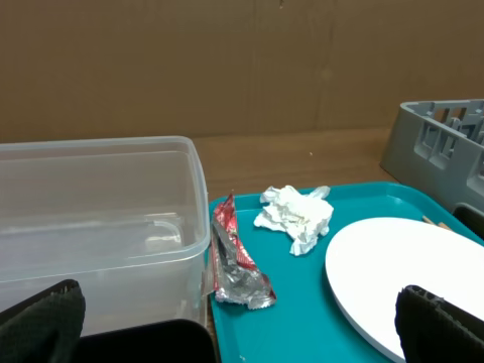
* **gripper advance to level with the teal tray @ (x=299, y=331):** 5 in
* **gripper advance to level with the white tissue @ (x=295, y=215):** 10 in
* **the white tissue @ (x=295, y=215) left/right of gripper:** right
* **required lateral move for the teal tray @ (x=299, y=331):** right
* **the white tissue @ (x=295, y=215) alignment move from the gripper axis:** right by 2 in, then down by 5 in
